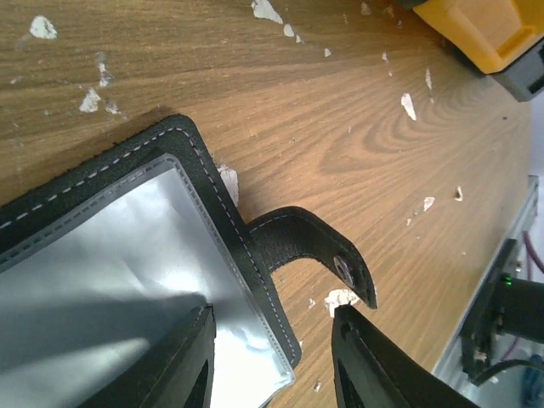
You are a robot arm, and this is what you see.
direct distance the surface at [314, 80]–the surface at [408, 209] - 112 millimetres
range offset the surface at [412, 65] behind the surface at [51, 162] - 121 millimetres
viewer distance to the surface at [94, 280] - 77 millimetres
